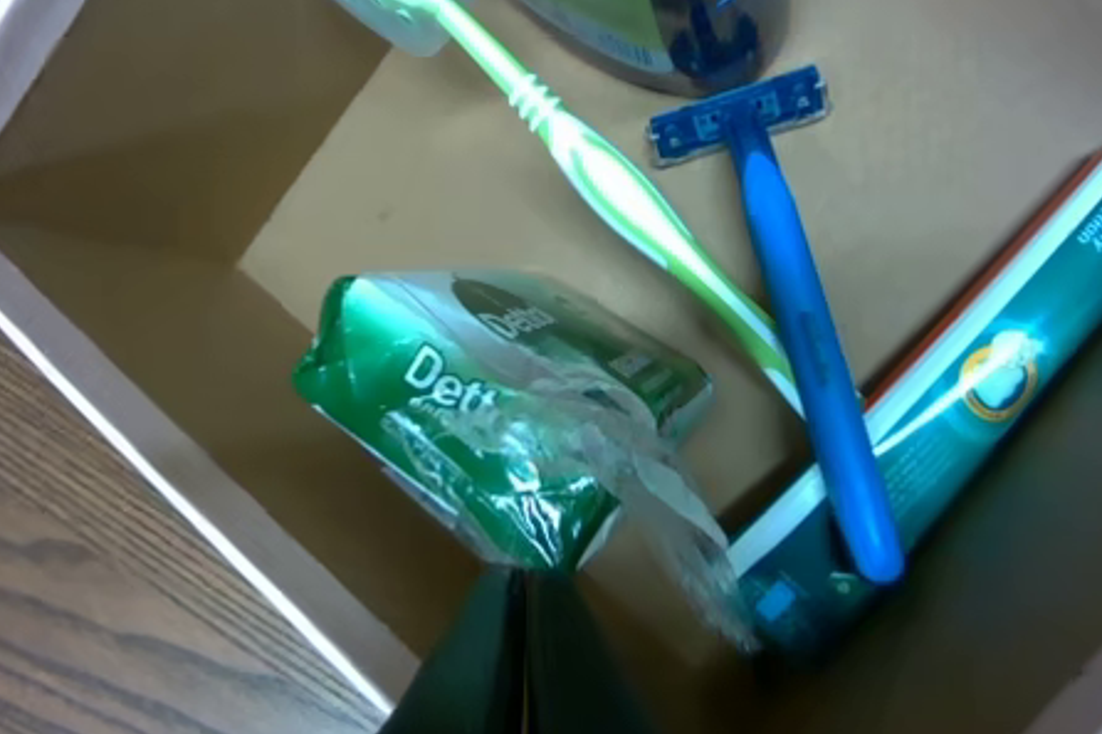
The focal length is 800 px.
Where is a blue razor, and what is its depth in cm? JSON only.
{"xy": [730, 122], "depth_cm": 19.2}
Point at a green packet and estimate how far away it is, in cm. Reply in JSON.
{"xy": [428, 396], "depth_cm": 11.6}
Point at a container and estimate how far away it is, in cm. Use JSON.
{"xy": [181, 151], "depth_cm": 18.7}
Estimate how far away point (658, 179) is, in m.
0.207
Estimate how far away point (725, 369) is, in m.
0.200
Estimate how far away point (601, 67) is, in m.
0.210
